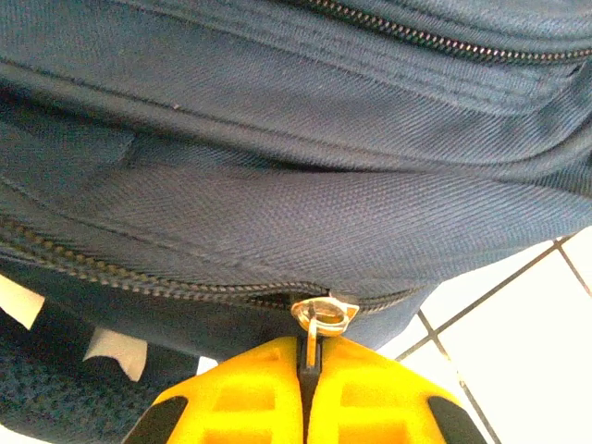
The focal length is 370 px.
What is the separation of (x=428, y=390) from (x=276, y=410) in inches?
1.11

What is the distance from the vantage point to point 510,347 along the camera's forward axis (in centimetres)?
19.8

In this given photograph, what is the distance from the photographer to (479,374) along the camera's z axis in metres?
0.191

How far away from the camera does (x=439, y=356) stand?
0.622ft

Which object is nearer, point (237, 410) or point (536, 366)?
point (237, 410)

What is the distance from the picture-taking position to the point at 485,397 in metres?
0.189

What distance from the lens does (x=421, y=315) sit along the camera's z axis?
193 mm

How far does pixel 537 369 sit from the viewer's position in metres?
0.197

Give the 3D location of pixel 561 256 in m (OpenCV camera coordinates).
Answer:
(0.160, 0.019, 0.216)

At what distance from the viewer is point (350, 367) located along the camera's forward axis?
0.074 metres

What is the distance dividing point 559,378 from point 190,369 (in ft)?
0.641

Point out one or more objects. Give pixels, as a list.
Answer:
- navy fabric [278, 185]

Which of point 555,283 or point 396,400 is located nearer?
point 396,400

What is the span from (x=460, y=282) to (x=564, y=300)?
0.219ft

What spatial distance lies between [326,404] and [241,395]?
0.019 m

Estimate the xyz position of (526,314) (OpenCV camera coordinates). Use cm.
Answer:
(13.1, 5.1, 20.4)

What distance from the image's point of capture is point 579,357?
0.666 feet

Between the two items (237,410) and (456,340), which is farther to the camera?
(456,340)
